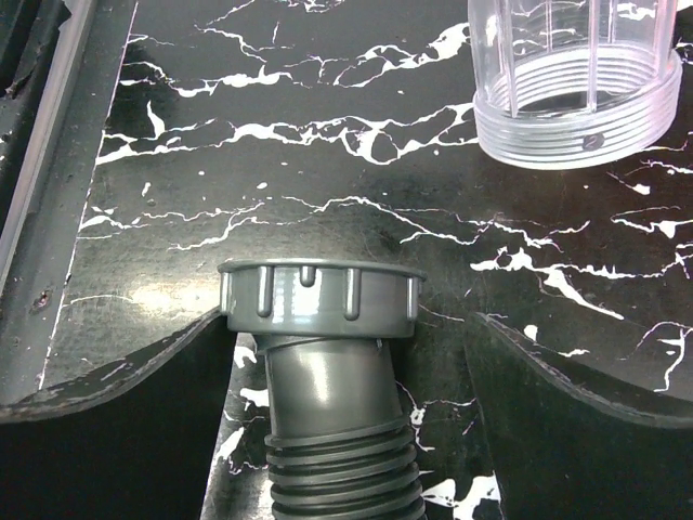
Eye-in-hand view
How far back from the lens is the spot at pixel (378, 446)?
I'd say 11.8cm.

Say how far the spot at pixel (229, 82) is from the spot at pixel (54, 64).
10.3cm or so.

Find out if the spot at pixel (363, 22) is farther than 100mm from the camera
Yes

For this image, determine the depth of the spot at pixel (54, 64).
That's 23.2cm.

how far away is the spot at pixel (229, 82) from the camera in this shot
It's roughly 21.8cm from the lens.

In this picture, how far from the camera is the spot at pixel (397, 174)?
Roughly 19.8cm.

